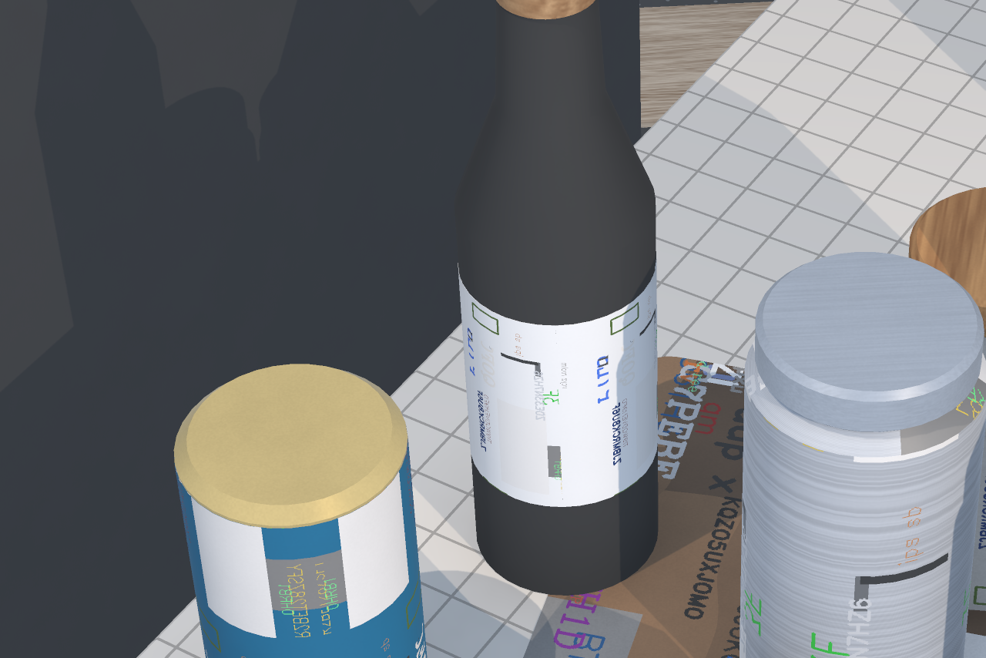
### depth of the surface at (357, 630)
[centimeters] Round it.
It's about 82 cm away.

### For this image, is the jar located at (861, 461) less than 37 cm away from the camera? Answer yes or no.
No

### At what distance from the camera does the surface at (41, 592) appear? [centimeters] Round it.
The depth is 128 cm.

